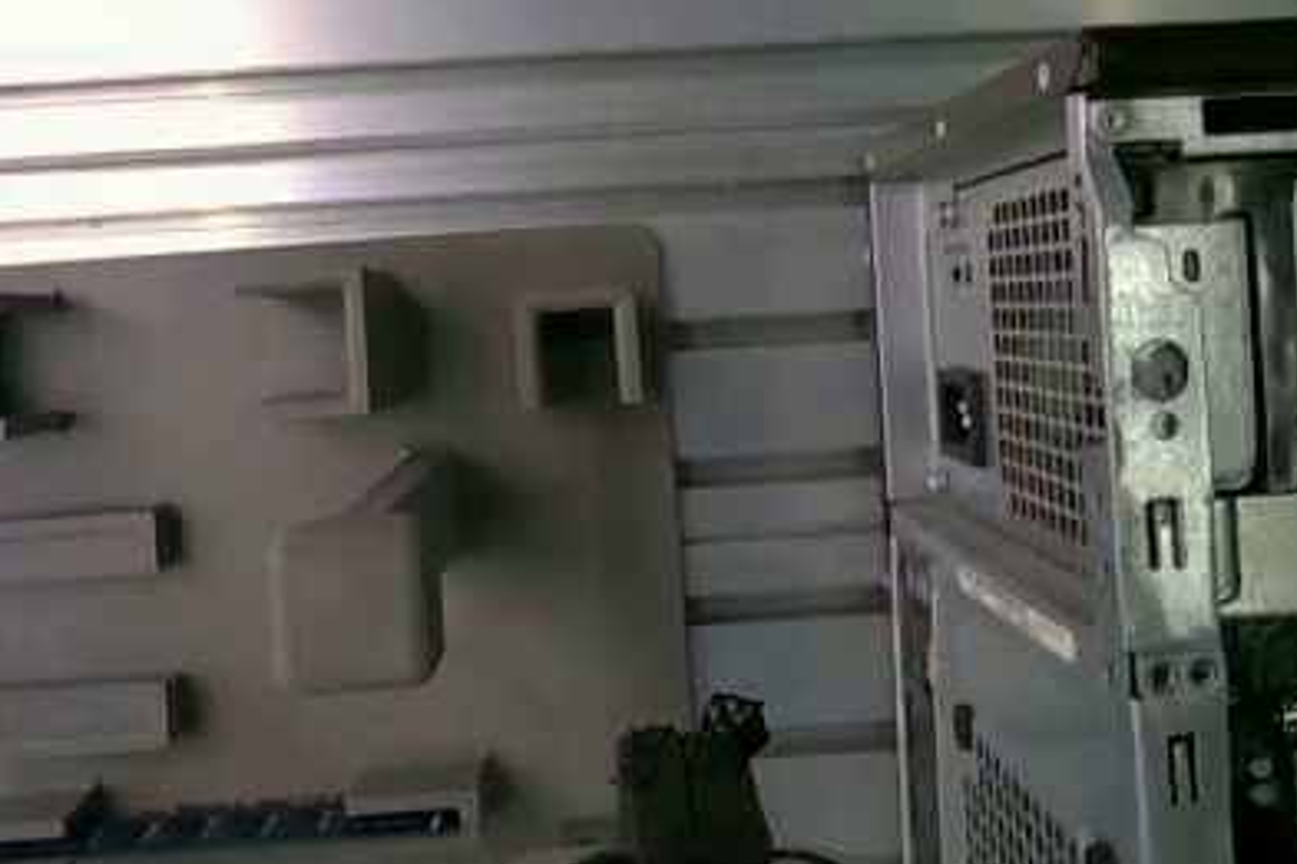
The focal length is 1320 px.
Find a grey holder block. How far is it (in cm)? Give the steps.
Position in the image: (358, 571)
Edge pixels: (273, 581), (441, 571)
Size in the image = √((441 - 273)² + (581 - 571)²) = 168 px
Actual size ≈ 3.0 cm
Distance from the camera = focal length × actual size / size in the image = 1320 × 3.0 / 168 = 23.6 cm
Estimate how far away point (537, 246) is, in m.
0.374
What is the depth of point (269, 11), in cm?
38.1
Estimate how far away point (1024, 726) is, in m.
0.264
